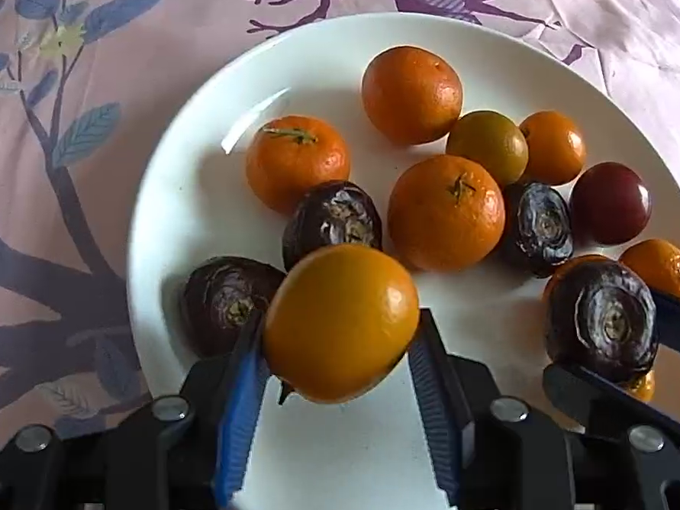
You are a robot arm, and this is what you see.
### What gripper opening do I need for the big orange @ column 445, row 204? (in millimeters) Reply in plain English.
Edge to edge, the big orange @ column 445, row 204 spans 45 millimeters.

### I'm wondering how far the big orange @ column 445, row 204 is from the white plate @ column 339, row 483. (in millimeters) Reply in plain English.
The segment joining the white plate @ column 339, row 483 and the big orange @ column 445, row 204 has a length of 104 millimeters.

### Find the distance between the white plate @ column 339, row 483 and the camera. (in millimeters) Reply in plain English.
The white plate @ column 339, row 483 appears at a camera distance of 137 millimeters.

